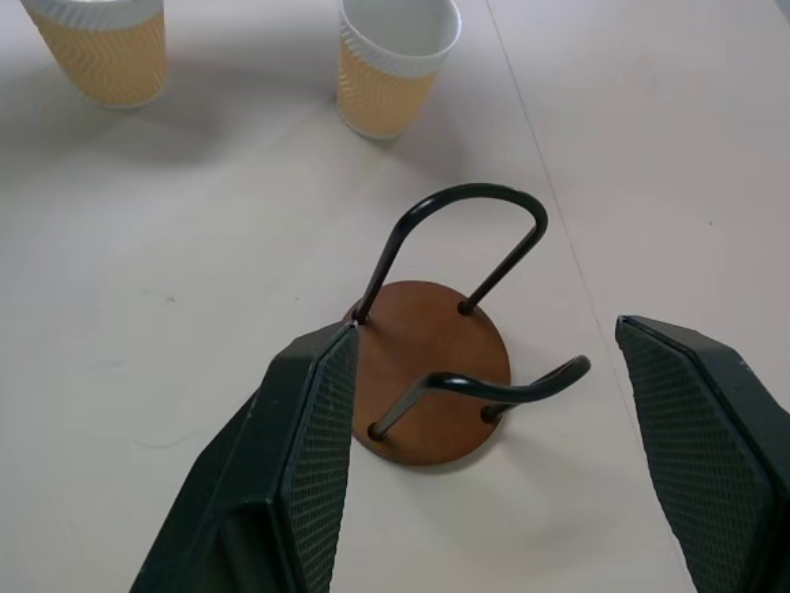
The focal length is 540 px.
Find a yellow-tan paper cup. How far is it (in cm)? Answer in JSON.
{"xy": [399, 19], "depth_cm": 34.4}
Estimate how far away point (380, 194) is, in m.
0.349
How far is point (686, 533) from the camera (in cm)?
7.9
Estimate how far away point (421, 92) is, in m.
0.325
